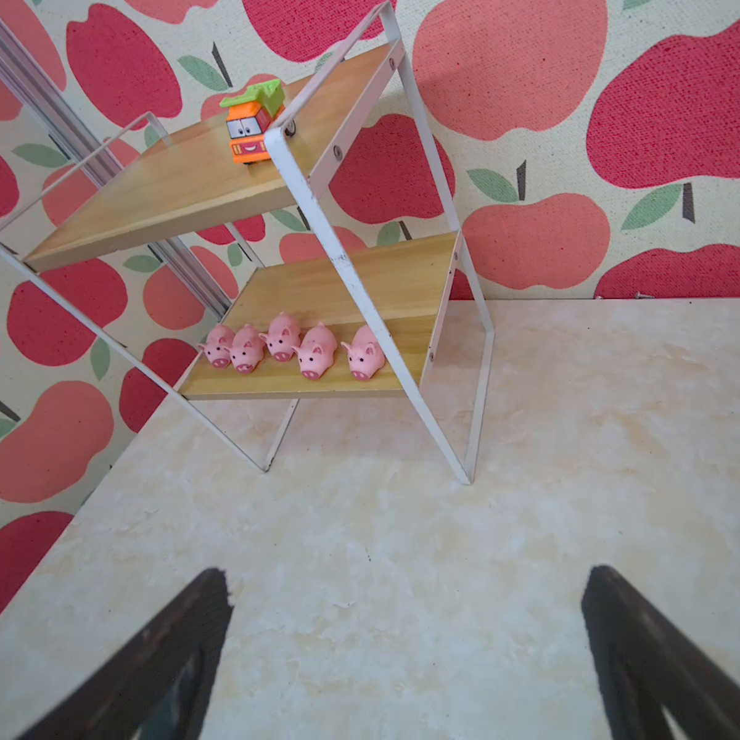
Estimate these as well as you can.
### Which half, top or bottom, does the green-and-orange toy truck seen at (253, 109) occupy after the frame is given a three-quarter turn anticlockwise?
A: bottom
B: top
B

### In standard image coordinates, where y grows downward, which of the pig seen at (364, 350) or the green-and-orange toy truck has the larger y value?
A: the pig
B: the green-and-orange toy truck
A

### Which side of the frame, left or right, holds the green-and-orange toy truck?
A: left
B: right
A

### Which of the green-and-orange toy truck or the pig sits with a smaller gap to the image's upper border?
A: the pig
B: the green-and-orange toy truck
B

